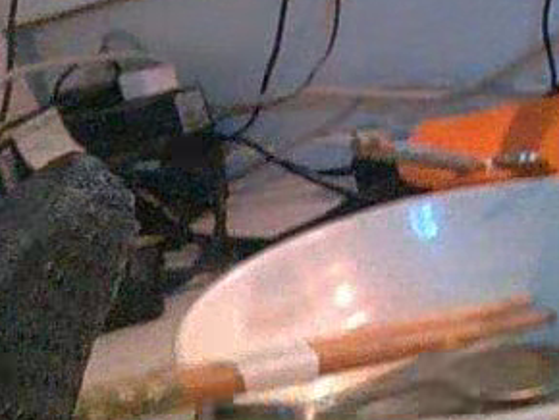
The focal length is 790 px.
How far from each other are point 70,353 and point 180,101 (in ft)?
1.85

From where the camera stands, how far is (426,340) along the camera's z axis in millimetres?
222

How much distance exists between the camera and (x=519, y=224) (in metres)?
0.28

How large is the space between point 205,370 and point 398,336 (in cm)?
6.5

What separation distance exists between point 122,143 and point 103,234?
1.767 feet

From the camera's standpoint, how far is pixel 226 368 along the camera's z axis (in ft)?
0.58

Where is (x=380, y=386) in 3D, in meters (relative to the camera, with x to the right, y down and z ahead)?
(0.026, 0.045, 0.204)

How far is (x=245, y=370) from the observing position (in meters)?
0.18

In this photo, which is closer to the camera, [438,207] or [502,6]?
[438,207]

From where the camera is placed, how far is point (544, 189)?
28.5cm

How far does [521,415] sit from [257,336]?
0.12m

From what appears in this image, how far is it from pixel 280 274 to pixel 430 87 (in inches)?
14.35

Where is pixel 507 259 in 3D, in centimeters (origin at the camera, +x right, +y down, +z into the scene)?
(8.0, 1.7, 27.4)

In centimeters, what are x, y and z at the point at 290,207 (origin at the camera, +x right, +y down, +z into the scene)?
(0.8, -0.3, 59.9)

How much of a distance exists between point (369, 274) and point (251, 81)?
1.388 feet

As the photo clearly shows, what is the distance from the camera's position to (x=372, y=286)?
0.27m

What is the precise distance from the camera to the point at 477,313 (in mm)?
244

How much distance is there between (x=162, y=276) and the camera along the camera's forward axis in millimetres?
479

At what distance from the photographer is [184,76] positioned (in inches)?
27.71
